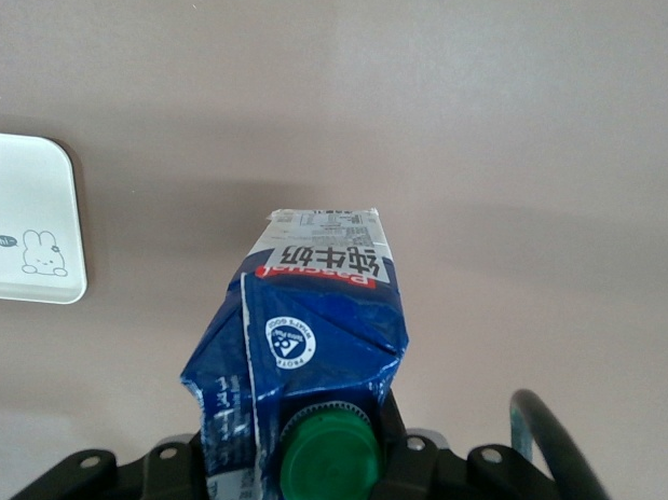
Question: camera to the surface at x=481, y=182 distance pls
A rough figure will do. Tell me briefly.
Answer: Approximately 50 cm.

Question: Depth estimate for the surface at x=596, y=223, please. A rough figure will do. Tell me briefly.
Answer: Roughly 51 cm.

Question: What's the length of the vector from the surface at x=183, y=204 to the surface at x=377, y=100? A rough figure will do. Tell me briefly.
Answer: Best guess: 26 cm.

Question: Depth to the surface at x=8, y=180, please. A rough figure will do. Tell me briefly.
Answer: 51 cm.

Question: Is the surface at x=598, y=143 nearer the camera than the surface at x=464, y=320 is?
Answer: yep

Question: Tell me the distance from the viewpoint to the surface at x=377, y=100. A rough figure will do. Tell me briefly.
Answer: That's 47 cm.

